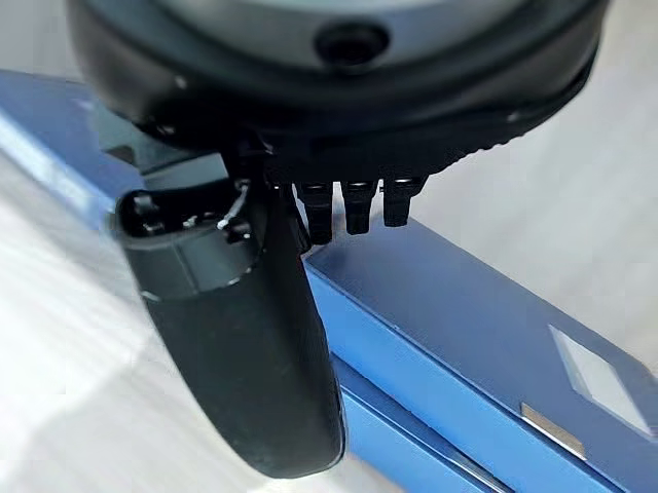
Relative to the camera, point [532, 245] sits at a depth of 309 mm.
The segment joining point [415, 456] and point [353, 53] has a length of 172 mm.
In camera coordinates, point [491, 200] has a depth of 307 mm.
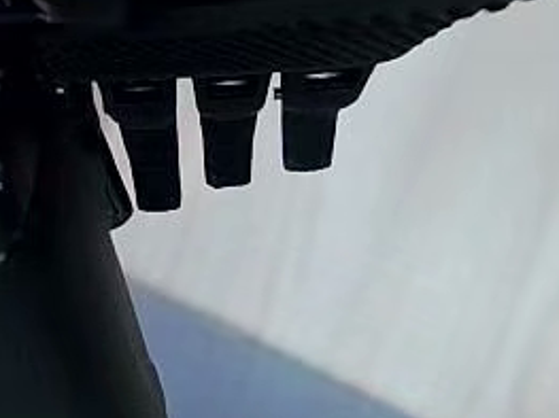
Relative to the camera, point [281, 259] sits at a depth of 365 mm.
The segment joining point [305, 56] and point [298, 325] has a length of 301 mm.
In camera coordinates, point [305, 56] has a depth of 75 mm.
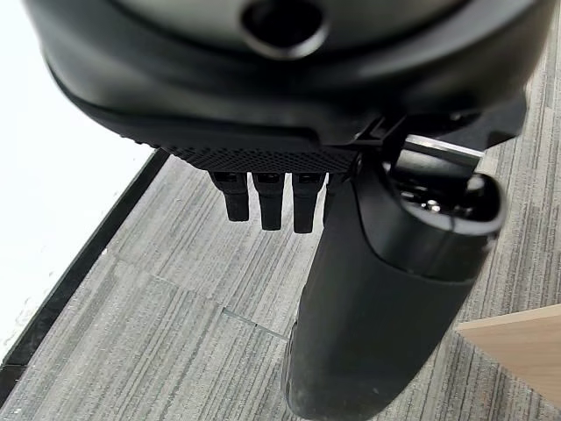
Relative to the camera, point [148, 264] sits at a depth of 581 mm.
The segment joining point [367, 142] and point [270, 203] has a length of 118 mm.
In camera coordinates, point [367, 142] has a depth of 66 mm.
